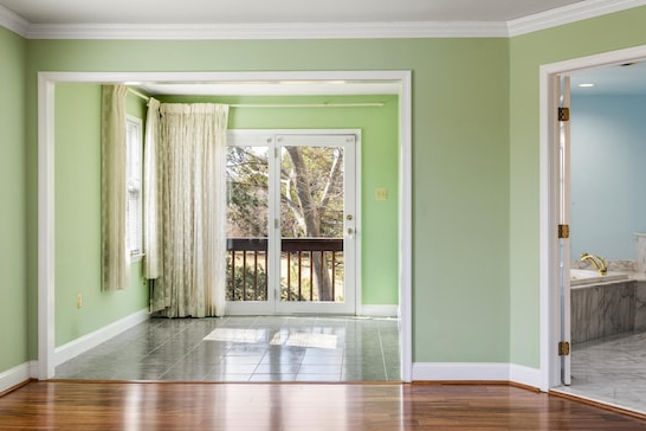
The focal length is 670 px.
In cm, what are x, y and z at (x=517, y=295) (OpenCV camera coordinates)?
(135, 55, 460)

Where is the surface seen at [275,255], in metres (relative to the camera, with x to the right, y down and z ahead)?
(-0.54, 0.45, 7.55)

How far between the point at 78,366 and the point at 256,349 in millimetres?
1408

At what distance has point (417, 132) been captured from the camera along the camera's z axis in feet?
15.3

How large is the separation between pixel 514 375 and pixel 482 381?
22 cm

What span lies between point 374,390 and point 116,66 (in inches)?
113

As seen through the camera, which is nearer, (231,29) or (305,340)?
(231,29)

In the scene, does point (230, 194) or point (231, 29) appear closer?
point (231, 29)

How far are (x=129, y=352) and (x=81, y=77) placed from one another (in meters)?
2.30

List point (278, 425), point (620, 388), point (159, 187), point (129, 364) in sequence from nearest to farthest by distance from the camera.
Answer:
1. point (278, 425)
2. point (620, 388)
3. point (129, 364)
4. point (159, 187)

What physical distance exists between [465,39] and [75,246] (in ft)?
11.3

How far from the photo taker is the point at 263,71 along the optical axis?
473cm

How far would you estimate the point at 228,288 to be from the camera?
766cm

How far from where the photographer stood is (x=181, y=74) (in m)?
4.75

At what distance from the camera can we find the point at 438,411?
4000 millimetres

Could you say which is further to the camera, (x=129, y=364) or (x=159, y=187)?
(x=159, y=187)

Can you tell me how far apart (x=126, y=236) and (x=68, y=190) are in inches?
35.7

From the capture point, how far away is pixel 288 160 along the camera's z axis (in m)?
7.57

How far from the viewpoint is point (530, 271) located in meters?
4.51

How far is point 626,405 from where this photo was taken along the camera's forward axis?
13.4 feet

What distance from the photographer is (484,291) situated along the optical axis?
466 cm

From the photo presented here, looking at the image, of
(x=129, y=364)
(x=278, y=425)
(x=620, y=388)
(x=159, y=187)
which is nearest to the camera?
(x=278, y=425)

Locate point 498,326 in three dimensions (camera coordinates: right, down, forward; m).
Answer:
(1.23, 0.77, 4.65)
